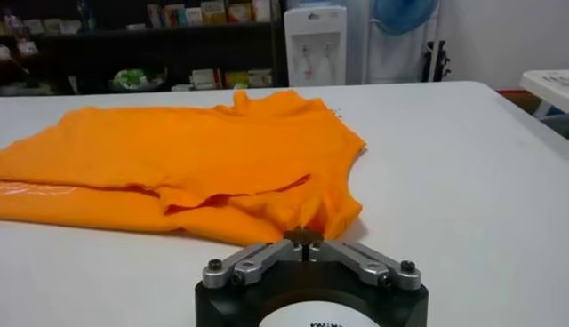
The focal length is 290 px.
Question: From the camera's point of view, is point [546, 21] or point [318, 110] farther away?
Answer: It would be point [546, 21].

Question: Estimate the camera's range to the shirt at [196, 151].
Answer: That's 0.396 metres.

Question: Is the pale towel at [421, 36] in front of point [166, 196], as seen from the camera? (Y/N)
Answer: I don't see the pale towel anywhere in the frame.

